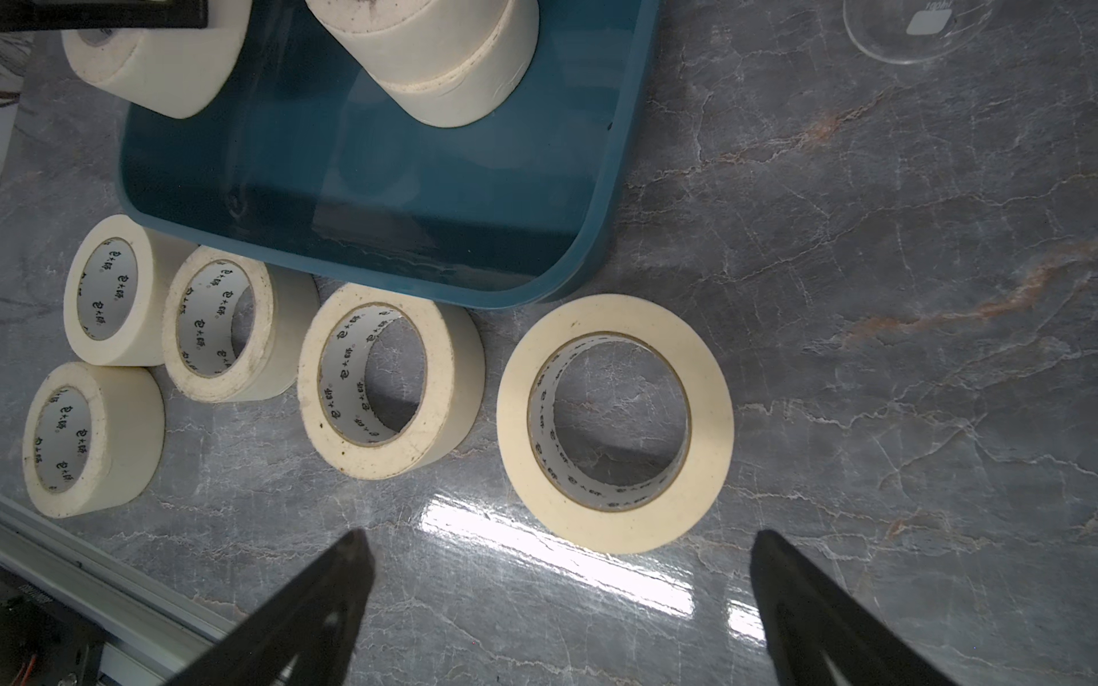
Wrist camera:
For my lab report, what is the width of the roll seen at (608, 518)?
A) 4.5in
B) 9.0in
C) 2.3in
A) 4.5in
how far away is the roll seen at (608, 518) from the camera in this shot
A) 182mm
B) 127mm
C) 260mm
A) 182mm
